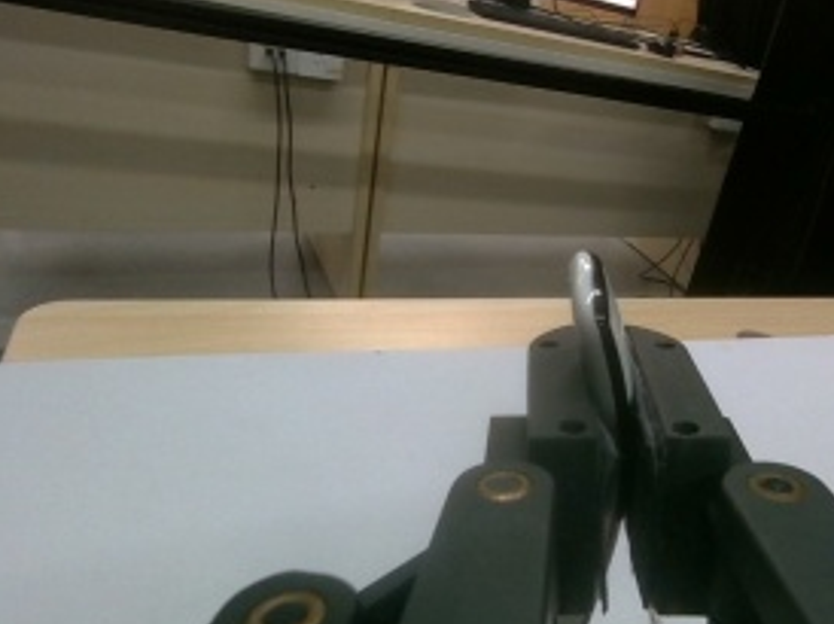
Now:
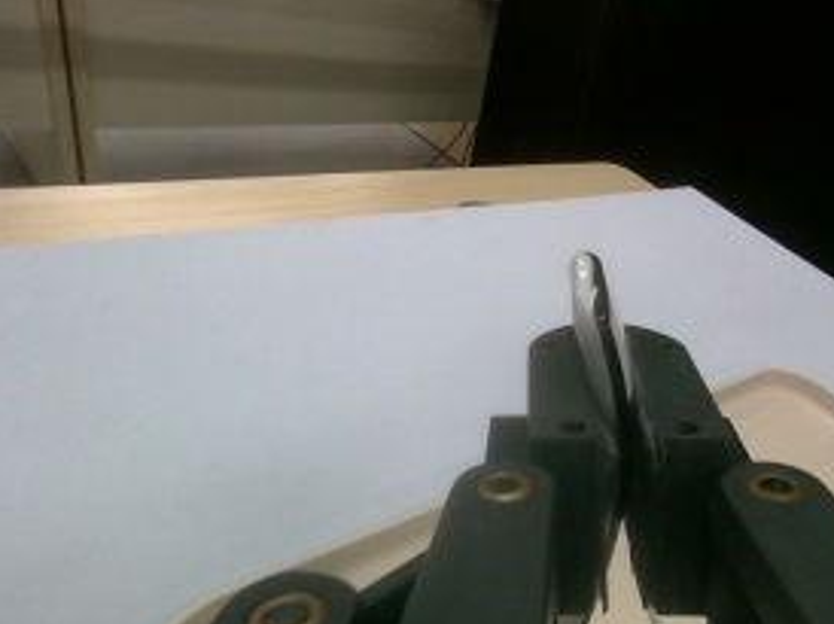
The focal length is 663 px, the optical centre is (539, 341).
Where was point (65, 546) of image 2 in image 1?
hidden
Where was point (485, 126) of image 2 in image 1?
[708, 246]
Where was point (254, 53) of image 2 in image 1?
[511, 175]
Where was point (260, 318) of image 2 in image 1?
hidden
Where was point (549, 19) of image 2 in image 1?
[785, 152]
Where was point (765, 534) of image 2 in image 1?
on the gripper
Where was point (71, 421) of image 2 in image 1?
hidden
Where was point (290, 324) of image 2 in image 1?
hidden
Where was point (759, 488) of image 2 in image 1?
on the gripper
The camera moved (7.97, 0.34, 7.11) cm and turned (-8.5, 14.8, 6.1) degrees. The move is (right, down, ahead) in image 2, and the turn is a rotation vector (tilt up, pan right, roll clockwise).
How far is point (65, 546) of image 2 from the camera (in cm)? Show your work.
In image 1: hidden, so can't triangulate
Estimated depth ≈ 21.3 cm
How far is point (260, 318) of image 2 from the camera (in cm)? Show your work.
In image 1: hidden, so can't triangulate
Estimated depth ≈ 32.8 cm
